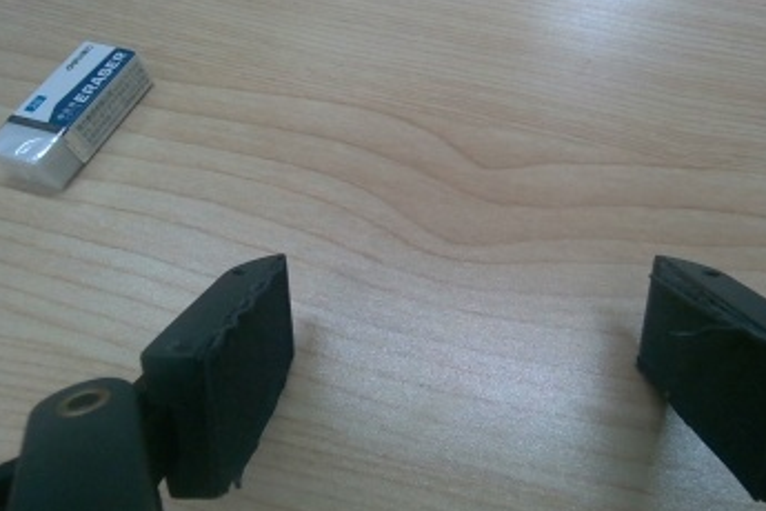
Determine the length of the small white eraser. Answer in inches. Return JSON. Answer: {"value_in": 1.8}
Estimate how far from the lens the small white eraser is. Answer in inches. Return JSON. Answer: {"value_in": 4.8}
